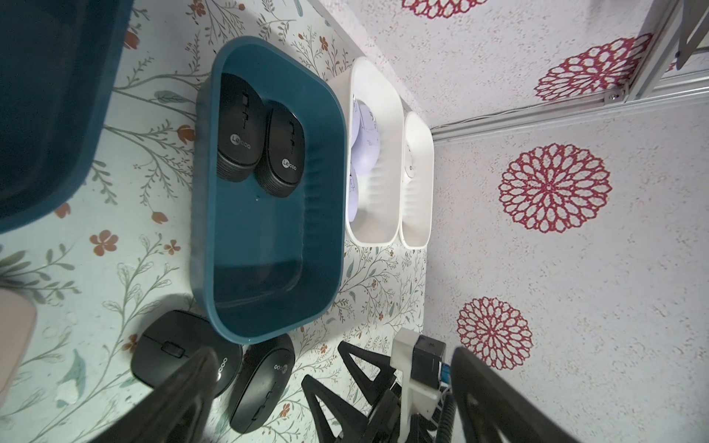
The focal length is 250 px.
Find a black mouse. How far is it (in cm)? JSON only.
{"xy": [175, 336], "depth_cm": 20.5}
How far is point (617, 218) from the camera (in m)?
0.548
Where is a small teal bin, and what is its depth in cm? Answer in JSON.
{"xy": [267, 243], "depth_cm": 28.9}
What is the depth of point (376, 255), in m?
0.499
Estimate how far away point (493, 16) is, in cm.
40.7
